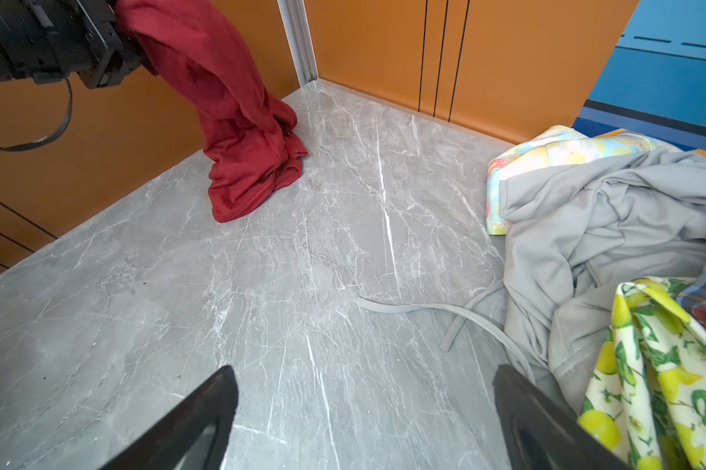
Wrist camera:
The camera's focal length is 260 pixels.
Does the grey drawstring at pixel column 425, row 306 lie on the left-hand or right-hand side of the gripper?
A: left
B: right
B: right
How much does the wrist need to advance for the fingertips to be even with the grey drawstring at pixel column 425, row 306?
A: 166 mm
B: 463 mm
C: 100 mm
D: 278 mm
A: 166 mm
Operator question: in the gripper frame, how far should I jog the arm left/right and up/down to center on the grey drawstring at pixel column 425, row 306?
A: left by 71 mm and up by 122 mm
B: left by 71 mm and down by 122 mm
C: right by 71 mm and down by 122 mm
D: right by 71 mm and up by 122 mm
C: right by 71 mm and down by 122 mm
